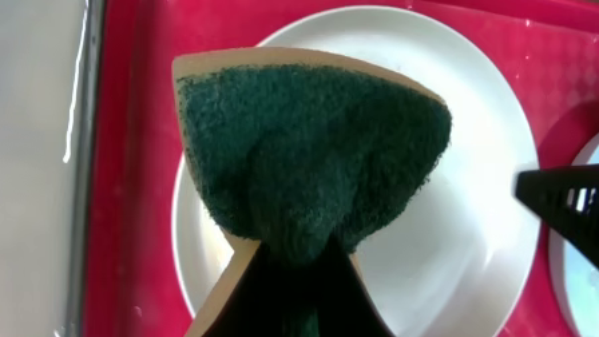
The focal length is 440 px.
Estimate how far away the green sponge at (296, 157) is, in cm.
9.7
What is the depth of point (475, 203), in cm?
24.6
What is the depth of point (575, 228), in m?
0.201
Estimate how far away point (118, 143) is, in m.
0.180
